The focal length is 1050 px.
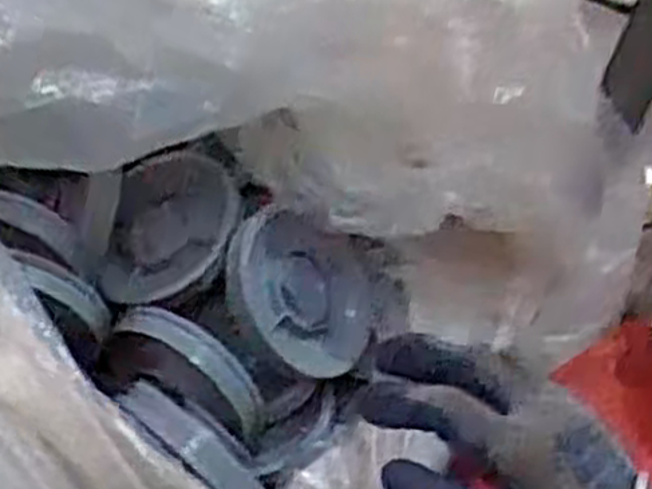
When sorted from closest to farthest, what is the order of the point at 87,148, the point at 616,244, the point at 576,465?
the point at 576,465
the point at 87,148
the point at 616,244

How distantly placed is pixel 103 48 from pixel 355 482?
370 mm

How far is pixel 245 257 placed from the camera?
2.655 ft

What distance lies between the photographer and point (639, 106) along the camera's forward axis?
80.2 cm

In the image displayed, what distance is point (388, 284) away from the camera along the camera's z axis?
0.847 m

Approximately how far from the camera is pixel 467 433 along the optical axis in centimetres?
50.6

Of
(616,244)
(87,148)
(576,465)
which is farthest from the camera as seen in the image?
(616,244)

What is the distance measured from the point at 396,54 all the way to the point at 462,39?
1.88 inches

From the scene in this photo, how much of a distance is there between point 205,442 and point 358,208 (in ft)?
0.677

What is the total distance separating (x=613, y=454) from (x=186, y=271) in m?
0.386

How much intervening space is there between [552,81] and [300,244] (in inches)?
8.70

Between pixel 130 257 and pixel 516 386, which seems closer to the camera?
pixel 516 386

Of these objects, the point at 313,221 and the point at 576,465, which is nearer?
the point at 576,465

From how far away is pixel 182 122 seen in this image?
72.0cm

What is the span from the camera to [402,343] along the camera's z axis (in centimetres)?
54.5

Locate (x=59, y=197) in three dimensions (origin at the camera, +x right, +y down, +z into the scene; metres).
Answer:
(-0.196, -0.036, 0.765)

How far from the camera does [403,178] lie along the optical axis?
79.1 centimetres

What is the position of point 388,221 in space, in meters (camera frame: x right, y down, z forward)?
(0.043, -0.015, 0.776)

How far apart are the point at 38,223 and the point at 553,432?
1.365 ft

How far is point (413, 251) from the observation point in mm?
841

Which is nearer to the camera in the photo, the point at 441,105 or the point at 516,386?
the point at 516,386

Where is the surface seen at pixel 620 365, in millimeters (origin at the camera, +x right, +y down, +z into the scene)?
(207, 88, 786)

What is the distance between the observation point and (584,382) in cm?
78.1
